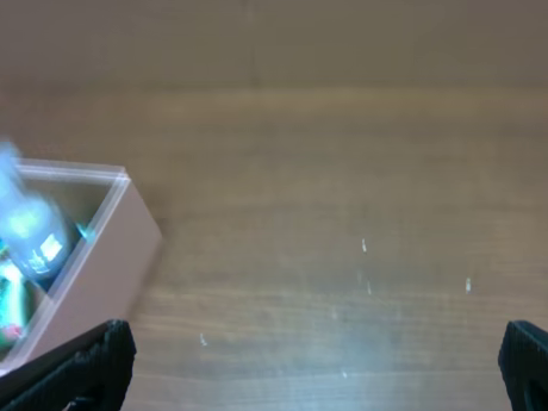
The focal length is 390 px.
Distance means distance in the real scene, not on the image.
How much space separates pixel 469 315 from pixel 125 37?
606mm

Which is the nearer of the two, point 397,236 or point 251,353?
point 251,353

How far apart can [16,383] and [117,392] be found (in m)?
0.030

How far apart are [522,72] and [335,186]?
36.6cm

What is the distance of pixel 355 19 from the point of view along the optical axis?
0.537 metres

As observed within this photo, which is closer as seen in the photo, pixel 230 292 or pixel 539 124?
pixel 230 292

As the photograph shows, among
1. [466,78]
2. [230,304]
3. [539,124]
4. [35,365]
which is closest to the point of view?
[35,365]

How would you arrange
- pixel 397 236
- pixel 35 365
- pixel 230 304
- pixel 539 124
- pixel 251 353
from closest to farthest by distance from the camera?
1. pixel 35 365
2. pixel 251 353
3. pixel 230 304
4. pixel 397 236
5. pixel 539 124

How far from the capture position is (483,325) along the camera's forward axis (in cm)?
34.8

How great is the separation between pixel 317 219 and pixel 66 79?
1.707ft

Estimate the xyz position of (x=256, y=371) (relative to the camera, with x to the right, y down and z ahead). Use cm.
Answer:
(-1.5, 14.8, 35.0)

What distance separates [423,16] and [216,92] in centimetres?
33.5

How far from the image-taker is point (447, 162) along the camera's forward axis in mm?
486

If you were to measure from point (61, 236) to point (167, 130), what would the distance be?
11.05 inches

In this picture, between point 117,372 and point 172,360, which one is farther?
point 172,360

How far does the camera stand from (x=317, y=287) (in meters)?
0.395

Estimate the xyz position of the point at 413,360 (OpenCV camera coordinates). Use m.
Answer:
(0.126, 0.140, 0.337)

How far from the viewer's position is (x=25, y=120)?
0.634 metres

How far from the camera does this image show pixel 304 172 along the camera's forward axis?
1.647 ft

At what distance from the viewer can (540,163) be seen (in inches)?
18.38

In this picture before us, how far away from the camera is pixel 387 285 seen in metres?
0.386

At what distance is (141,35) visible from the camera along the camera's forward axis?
0.603m

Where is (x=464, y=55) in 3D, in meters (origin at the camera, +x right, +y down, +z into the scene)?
(0.287, -0.226, 0.553)
